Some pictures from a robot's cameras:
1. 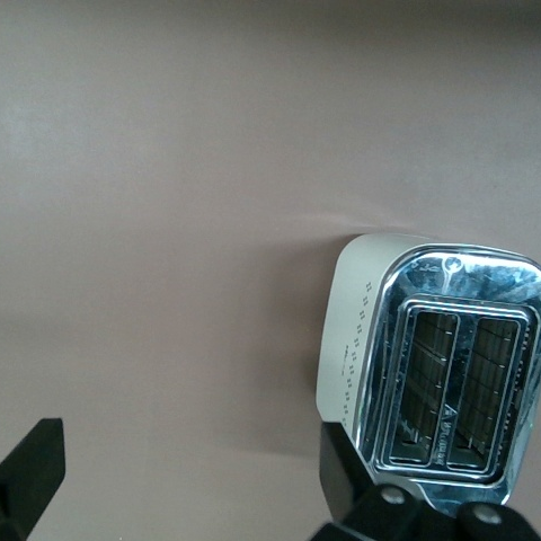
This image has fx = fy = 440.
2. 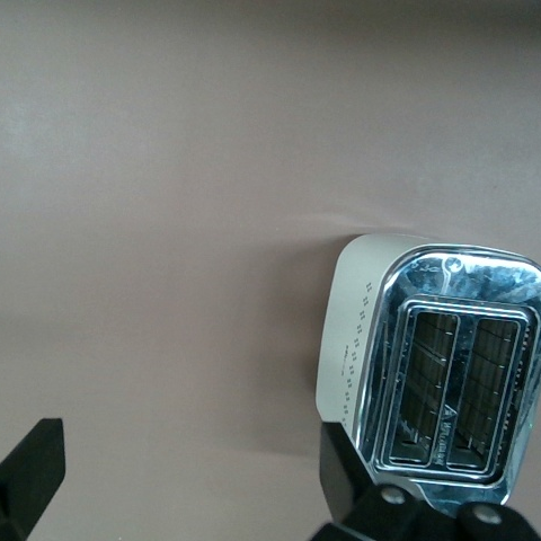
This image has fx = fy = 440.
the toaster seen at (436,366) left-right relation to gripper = right
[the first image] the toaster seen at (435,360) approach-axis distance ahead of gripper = 21.0 cm
